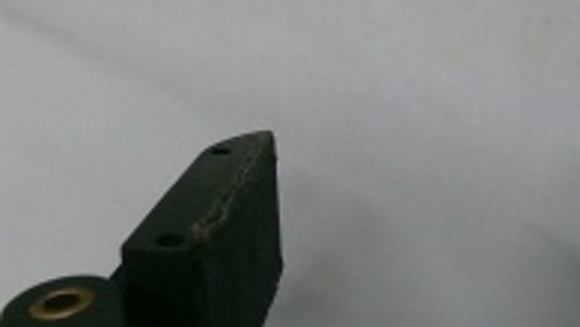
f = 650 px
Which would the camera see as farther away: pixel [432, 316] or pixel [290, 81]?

pixel [290, 81]

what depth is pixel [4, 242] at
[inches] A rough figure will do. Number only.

5

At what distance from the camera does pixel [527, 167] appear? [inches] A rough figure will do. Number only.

5

